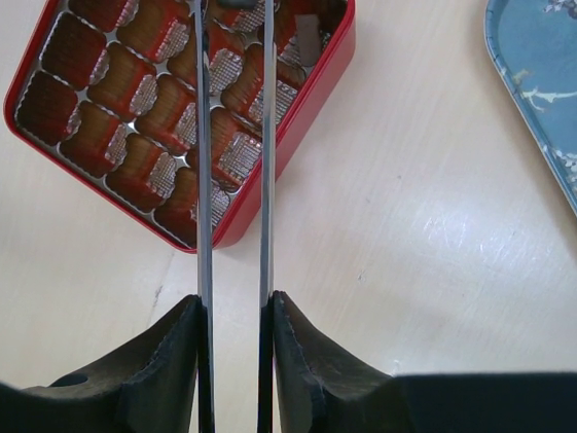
Work out how far the gripper fingertips are from the blue flowered tray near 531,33. Use millimeters. Just the number.
249
Is 320 millimetres more than the distance from the fingertips to the red box near 44,118? Write 1 for yes and 0 for no.
1
